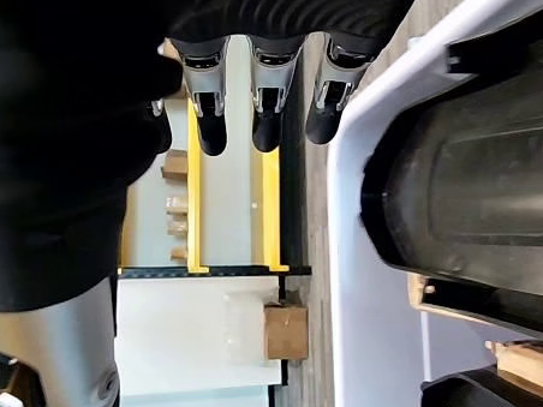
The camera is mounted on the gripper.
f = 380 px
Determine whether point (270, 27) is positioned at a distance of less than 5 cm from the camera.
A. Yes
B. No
B. No
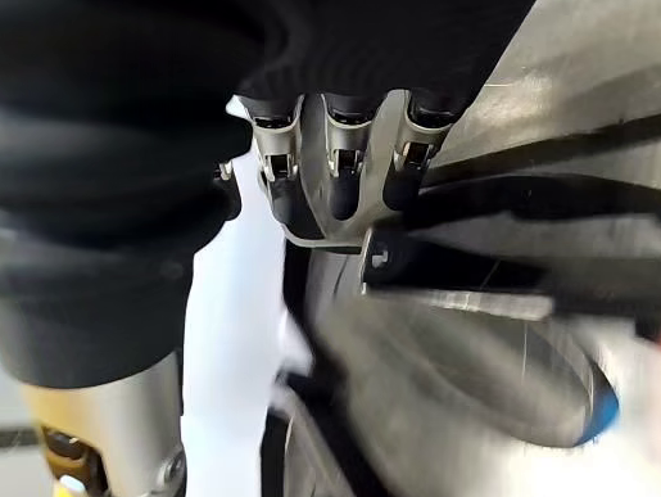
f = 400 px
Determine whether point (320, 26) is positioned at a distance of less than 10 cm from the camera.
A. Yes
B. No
A. Yes
